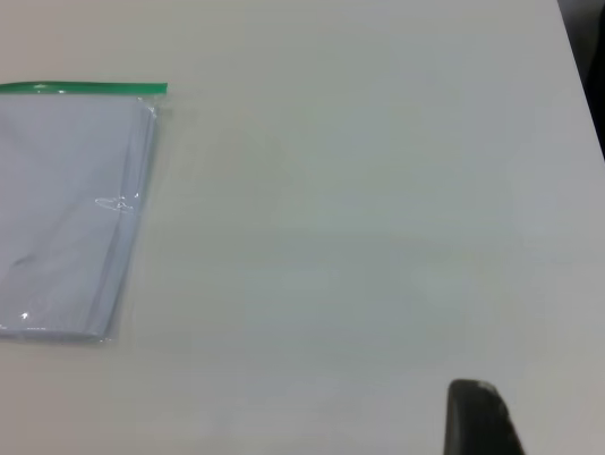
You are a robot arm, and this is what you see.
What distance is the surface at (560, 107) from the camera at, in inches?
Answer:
about 24.4in
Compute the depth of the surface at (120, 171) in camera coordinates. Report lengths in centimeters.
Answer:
about 56.8cm
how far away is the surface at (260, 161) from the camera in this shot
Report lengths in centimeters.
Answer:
about 57.8cm
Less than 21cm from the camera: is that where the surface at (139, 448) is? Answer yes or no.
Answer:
no
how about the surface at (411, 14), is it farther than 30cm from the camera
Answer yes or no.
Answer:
yes
